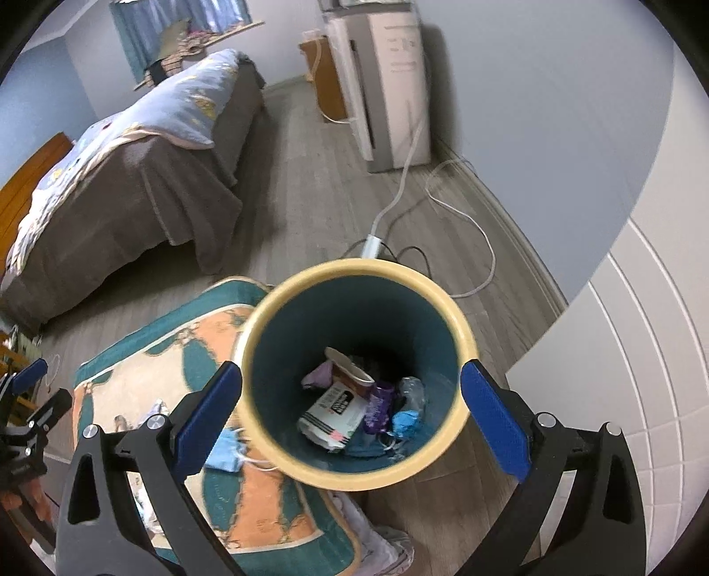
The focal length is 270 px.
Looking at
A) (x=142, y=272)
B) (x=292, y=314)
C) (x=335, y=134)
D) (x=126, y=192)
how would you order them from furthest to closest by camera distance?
(x=335, y=134)
(x=142, y=272)
(x=126, y=192)
(x=292, y=314)

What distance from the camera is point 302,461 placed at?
0.218 metres

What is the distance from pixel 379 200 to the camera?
2.646 feet

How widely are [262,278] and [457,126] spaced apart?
732mm

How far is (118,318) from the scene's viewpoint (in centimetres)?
76.3

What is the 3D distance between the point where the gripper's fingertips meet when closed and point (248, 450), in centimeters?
21.4

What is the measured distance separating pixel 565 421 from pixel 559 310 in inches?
11.09

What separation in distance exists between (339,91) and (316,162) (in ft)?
1.723

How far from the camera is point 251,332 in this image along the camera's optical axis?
11.67 inches

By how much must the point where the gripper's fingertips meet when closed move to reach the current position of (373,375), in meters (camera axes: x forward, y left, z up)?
(0.310, -0.037, -0.107)

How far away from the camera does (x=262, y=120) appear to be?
1598 mm

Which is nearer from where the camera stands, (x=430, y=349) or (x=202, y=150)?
(x=430, y=349)

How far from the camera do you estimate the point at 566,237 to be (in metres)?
0.387

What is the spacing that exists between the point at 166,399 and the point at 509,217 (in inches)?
31.31

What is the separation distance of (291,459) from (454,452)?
0.331 meters

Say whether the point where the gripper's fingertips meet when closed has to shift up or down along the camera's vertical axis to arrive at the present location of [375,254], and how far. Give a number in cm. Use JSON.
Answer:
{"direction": "up", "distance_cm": 11.3}

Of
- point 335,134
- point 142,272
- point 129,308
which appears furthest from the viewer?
point 335,134

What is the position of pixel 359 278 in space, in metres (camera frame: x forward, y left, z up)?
(0.337, -0.010, 0.014)

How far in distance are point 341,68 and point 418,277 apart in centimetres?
82.6

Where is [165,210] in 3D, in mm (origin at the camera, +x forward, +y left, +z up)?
(579, 493, 210)

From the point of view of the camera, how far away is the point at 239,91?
1.089m

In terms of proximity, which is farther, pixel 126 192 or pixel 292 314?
pixel 126 192

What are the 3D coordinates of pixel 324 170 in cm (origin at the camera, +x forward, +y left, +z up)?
(97.4, 10.3, 45.6)

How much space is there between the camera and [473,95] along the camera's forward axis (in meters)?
0.515

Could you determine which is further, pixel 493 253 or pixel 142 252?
pixel 142 252

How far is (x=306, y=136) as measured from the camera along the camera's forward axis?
1.222 meters

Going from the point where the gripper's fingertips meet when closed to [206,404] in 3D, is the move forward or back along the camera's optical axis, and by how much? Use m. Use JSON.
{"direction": "back", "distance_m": 0.053}
